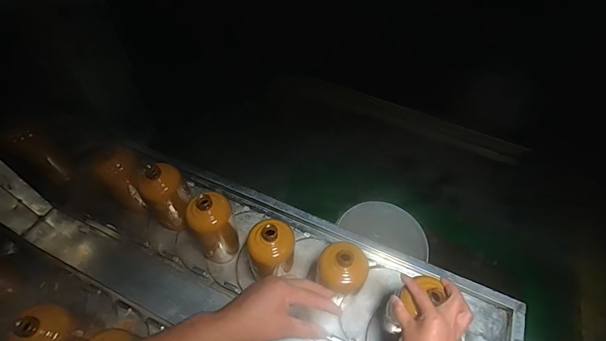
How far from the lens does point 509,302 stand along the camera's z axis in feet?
2.117

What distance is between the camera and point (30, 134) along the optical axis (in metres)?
0.702

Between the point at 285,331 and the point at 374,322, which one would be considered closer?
the point at 285,331

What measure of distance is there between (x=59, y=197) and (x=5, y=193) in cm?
12.2

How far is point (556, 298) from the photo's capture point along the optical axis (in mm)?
1300

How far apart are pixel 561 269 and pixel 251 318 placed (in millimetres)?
1435

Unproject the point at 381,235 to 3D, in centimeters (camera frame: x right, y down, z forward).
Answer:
(25.9, 21.3, 110.6)

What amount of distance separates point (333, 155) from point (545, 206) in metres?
0.893

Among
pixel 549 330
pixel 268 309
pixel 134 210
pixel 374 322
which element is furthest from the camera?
pixel 549 330

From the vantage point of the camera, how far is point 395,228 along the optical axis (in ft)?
3.653

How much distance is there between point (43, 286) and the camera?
65.4cm

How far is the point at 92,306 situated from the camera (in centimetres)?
62.7

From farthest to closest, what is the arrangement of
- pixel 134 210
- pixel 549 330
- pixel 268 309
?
pixel 549 330, pixel 134 210, pixel 268 309

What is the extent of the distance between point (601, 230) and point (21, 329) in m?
1.661

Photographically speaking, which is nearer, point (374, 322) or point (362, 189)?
point (374, 322)

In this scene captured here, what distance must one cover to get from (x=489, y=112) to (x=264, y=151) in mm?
978

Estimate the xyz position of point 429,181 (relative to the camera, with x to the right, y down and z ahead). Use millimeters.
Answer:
(593, 50, 1576)

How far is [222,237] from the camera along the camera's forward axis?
0.668m

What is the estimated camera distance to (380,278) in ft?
2.204

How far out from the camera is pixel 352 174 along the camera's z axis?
1.633m

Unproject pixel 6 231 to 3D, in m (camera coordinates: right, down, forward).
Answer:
(-0.601, 0.123, 0.682)

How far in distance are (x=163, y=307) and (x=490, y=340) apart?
614 millimetres

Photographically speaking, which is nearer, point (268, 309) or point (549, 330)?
point (268, 309)
